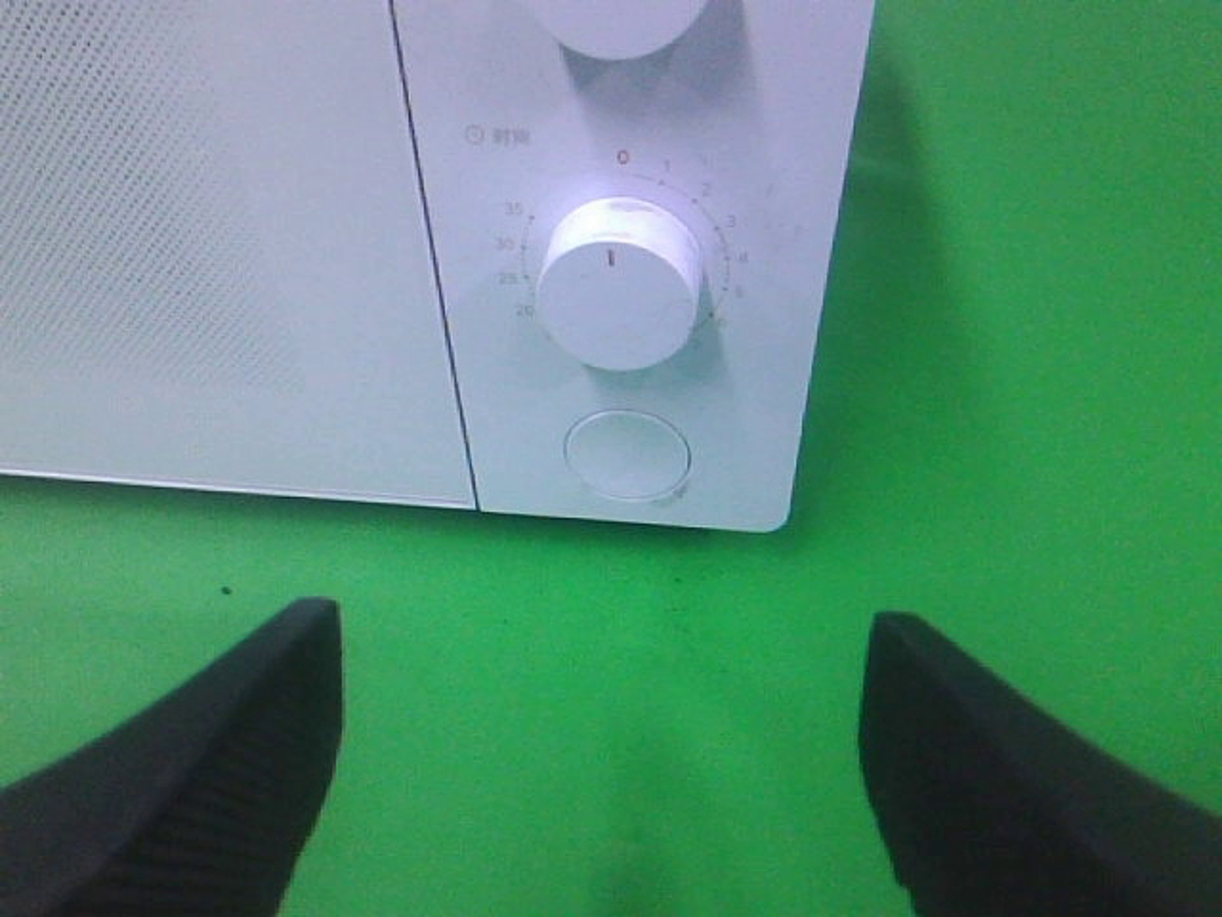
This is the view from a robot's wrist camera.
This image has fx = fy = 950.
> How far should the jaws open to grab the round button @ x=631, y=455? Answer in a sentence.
To fit around the round button @ x=631, y=455, the fingers should spread 35 mm.
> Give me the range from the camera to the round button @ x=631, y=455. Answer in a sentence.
From the viewpoint of this photo, the round button @ x=631, y=455 is 264 mm away.
